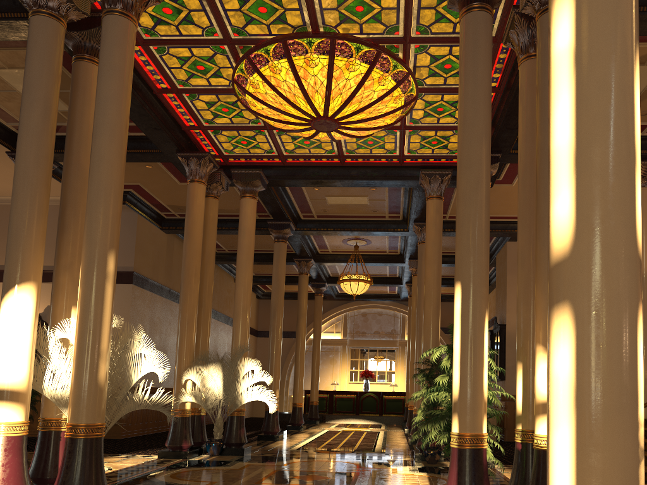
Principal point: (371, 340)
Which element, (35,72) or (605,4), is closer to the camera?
(605,4)

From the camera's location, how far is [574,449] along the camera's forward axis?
2.03 m

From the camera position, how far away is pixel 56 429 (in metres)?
6.42

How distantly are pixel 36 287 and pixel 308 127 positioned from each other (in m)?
5.00

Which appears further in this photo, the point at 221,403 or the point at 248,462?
the point at 221,403

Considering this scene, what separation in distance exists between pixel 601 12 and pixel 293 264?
18188 millimetres

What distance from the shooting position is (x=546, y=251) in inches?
218

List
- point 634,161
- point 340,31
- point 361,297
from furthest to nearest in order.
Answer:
point 361,297 → point 340,31 → point 634,161

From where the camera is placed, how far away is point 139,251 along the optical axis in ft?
48.2

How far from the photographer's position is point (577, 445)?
2.02 meters

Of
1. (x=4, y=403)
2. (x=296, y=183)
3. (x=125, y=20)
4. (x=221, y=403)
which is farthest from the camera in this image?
(x=296, y=183)

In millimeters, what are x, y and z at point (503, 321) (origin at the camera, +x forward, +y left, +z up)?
(16642, -4127, 582)

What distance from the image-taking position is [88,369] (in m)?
5.61

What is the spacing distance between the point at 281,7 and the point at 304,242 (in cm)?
1027

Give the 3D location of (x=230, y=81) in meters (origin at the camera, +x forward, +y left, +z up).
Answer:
(8.75, 2.23, 4.12)

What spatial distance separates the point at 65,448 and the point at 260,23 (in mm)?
5831

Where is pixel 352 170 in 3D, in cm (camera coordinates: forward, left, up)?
(1189, 35, 368)

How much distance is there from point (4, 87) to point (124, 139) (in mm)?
5010

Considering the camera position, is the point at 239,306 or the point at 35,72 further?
the point at 239,306

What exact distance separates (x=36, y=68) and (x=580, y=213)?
20.9ft

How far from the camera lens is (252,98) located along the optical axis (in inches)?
342

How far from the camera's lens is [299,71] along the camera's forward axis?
7838mm

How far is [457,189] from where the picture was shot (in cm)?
573
